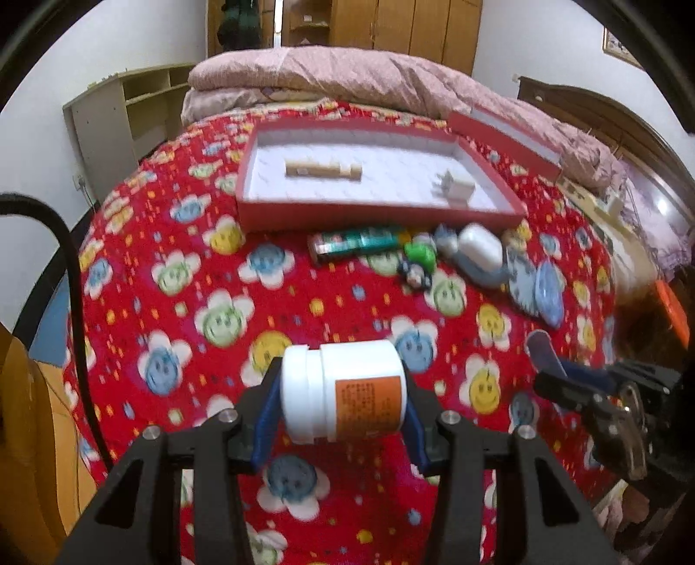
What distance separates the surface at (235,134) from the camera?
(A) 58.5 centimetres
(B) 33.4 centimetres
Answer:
(B) 33.4 centimetres
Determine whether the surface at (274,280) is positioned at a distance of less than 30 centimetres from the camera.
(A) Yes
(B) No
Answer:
(A) Yes
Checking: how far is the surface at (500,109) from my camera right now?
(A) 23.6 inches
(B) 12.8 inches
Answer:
(A) 23.6 inches
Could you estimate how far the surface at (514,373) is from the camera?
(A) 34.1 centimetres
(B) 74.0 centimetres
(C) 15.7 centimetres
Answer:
(C) 15.7 centimetres
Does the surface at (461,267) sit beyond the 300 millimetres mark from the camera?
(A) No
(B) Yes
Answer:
(A) No
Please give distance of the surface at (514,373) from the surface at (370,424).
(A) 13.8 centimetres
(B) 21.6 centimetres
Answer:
(A) 13.8 centimetres
